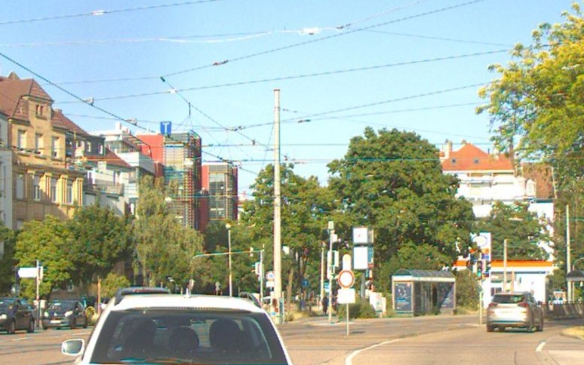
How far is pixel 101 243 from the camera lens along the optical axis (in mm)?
79192

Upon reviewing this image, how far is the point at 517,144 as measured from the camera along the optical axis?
48102 millimetres

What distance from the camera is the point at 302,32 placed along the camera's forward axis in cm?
3534

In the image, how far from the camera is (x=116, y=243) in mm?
78639

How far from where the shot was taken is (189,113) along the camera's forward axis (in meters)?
33.3

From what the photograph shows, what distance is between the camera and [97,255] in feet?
257

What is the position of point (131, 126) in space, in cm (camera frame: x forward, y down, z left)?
(3137, -136, 410)

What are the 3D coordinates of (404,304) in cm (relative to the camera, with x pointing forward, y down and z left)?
(7821, 749, -723)

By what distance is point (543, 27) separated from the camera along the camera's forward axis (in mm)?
51162

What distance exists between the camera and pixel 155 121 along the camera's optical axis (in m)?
31.5

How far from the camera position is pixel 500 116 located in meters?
49.9
